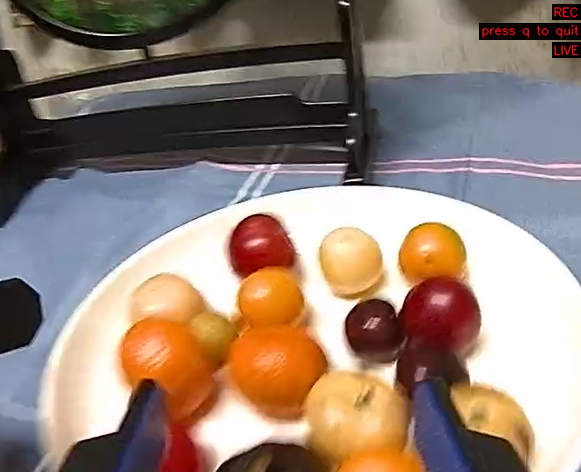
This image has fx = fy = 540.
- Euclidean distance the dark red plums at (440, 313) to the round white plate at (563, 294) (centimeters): 6.4
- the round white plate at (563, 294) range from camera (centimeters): 23.0
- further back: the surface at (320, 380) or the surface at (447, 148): surface at (447, 148)
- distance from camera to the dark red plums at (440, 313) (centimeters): 22.7
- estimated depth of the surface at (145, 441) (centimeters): 10.1
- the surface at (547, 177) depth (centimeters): 35.0
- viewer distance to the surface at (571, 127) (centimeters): 40.0
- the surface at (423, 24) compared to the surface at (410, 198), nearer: surface at (410, 198)
